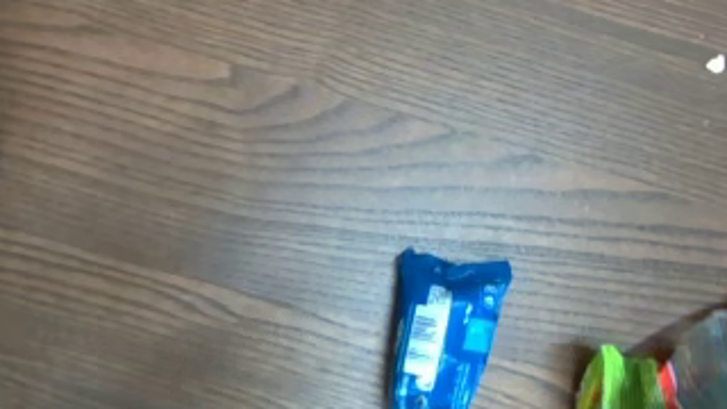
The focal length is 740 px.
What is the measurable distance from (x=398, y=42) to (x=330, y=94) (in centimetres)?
5.0

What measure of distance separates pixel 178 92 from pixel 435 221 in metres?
0.16

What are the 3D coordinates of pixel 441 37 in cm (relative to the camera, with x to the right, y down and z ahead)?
(4.5, -9.6, 43.7)

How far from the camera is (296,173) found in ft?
1.37

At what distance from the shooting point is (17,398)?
38.2 centimetres

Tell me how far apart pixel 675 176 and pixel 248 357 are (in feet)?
0.89

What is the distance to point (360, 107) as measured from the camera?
1.397ft

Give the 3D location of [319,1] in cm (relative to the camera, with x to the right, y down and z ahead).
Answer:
(-2.6, -11.6, 42.9)

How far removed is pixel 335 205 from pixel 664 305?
0.20 meters

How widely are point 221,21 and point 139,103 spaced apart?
0.07 metres

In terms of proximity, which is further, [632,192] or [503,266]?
[632,192]

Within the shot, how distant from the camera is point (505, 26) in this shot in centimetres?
44.3

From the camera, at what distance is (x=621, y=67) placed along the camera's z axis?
450 millimetres

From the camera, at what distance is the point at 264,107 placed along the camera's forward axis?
41.8cm

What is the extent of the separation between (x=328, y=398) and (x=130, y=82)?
0.21 m

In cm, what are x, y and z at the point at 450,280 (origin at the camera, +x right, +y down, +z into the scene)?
(4.6, 4.1, 39.8)

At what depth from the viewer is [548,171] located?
0.44 m

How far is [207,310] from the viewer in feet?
1.32

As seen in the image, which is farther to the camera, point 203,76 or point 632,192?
point 632,192

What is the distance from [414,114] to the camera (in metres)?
0.43

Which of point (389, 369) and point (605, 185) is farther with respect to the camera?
point (605, 185)
